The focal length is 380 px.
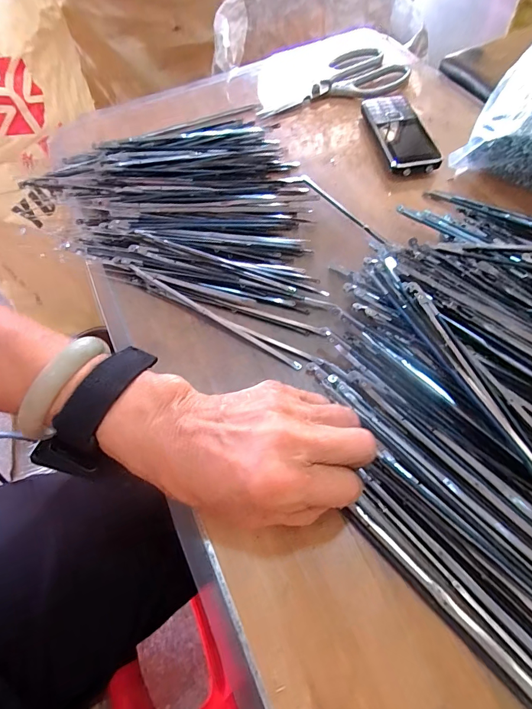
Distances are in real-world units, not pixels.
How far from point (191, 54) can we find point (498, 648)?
0.98m

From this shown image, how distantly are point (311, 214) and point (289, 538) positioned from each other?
0.934ft

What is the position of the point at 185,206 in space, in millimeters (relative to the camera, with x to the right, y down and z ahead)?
(-78, -144, 365)

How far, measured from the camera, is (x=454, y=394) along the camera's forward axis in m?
0.25

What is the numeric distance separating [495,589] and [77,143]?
0.59 metres

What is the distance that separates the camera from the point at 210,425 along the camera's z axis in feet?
0.68

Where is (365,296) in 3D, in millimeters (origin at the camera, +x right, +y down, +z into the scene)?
(72, -42, 272)

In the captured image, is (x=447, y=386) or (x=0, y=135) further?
(x=0, y=135)

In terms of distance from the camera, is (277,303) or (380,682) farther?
(277,303)

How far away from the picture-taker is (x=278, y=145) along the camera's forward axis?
41.4 centimetres

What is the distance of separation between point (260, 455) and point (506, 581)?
162 mm

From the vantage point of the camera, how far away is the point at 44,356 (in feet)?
0.71

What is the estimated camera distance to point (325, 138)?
42.4cm

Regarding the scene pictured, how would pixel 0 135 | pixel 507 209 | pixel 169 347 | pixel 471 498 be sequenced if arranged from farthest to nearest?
pixel 0 135
pixel 507 209
pixel 169 347
pixel 471 498

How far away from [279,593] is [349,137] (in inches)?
17.40

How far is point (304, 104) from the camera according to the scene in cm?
45.9

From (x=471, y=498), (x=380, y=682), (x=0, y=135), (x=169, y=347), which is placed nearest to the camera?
(x=380, y=682)

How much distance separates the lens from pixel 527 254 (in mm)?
294

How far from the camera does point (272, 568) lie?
0.23 m

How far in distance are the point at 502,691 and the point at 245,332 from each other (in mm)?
264

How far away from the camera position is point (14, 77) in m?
0.57

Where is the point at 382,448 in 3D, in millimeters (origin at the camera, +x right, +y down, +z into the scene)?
(76, 62, 245)
